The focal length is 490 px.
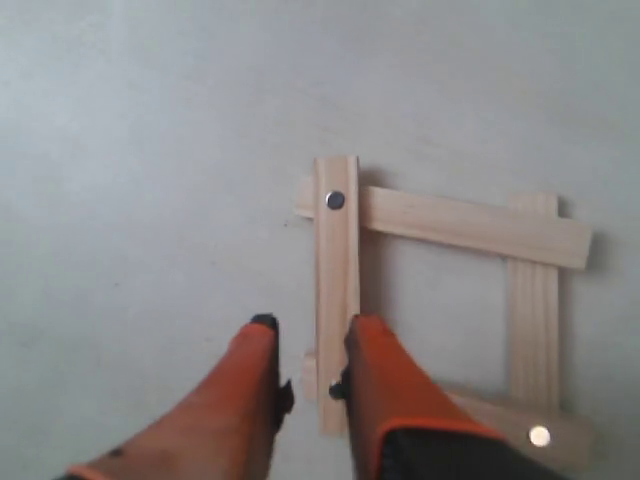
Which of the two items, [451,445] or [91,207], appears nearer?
[451,445]

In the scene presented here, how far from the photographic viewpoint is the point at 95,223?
0.709 feet

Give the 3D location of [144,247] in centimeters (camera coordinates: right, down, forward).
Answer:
(-7.5, 1.2, 21.4)

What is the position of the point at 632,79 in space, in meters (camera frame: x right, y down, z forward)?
(0.118, -0.053, 0.187)

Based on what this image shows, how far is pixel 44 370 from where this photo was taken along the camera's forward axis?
221 mm

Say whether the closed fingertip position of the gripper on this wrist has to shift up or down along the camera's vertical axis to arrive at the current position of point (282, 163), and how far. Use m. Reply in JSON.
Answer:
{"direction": "up", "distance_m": 0.055}

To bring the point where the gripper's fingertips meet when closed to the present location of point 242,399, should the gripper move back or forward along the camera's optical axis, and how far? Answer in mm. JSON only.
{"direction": "back", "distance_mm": 42}

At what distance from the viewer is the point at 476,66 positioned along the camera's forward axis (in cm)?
19.4

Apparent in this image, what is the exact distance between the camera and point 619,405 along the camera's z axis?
0.622 feet

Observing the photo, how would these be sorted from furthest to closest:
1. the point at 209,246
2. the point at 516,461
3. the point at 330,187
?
the point at 209,246, the point at 330,187, the point at 516,461

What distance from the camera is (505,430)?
183 millimetres

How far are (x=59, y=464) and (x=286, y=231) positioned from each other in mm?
146

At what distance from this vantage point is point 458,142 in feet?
0.640

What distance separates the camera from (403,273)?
0.199 meters

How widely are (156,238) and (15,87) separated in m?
0.093

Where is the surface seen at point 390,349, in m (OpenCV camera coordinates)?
(0.014, 0.026, 0.098)

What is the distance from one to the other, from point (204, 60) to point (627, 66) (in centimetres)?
16.6

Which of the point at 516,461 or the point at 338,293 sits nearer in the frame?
the point at 516,461

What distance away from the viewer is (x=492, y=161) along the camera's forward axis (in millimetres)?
194

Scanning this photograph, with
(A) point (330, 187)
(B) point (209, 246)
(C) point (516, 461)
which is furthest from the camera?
(B) point (209, 246)

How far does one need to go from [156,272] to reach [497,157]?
14.9cm

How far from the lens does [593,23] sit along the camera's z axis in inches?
7.42

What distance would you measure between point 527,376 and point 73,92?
220 mm

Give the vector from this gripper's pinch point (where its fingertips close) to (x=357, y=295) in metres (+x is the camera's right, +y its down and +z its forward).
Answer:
(0.016, -0.003, 0.068)

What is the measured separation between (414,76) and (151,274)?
138 mm

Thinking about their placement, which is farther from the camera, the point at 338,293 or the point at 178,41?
the point at 178,41

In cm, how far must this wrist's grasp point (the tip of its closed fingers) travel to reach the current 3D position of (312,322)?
8.5
